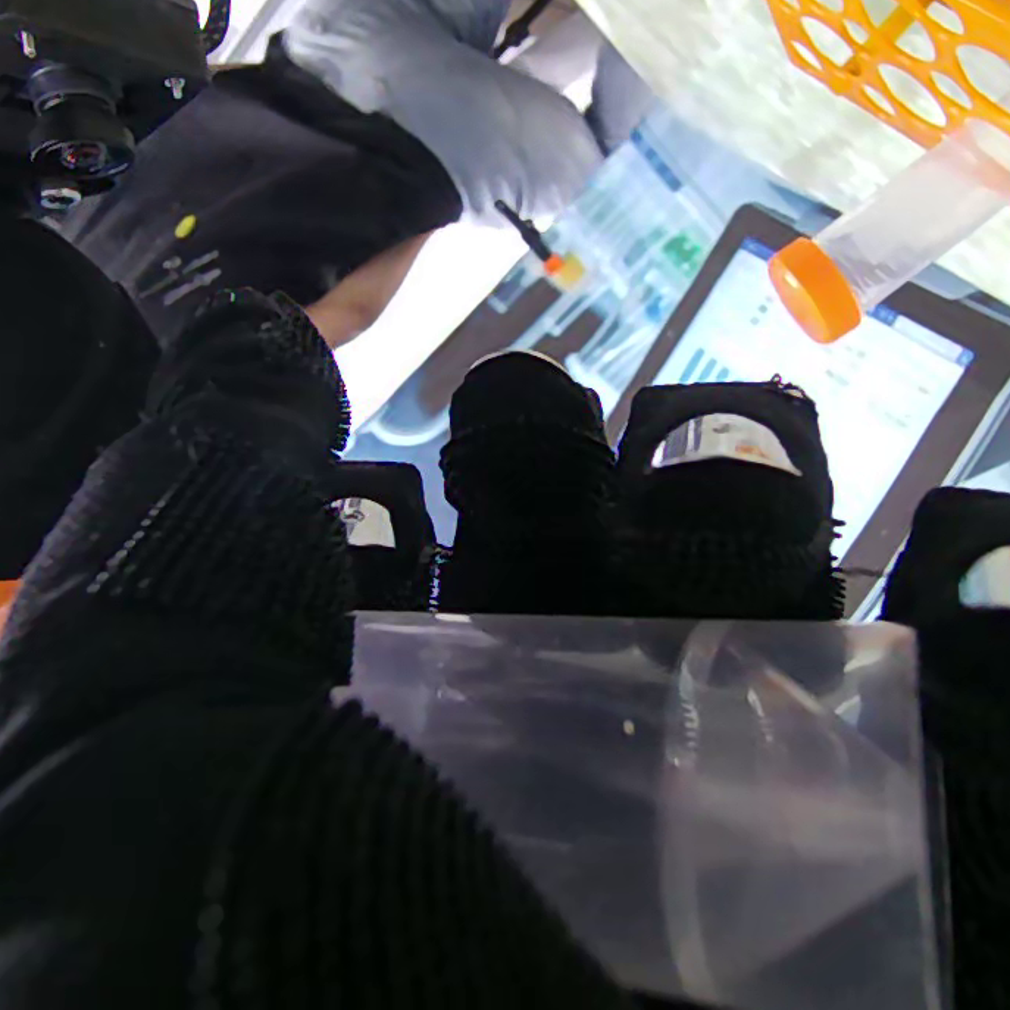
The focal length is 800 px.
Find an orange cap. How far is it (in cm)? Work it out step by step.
Position in the image: (819, 299)
Edges: (784, 247), (844, 334)
Span in the image = √((844 − 784)² + (334 − 247)²) = 106 px
Physical span ≈ 3.4 cm
Distance = focal length × physical span ÷ span in the image = 800 × 3.4 ÷ 106 = 25.7 cm
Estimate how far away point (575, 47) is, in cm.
125.0
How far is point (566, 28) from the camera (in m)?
1.310
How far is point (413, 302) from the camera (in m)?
1.262
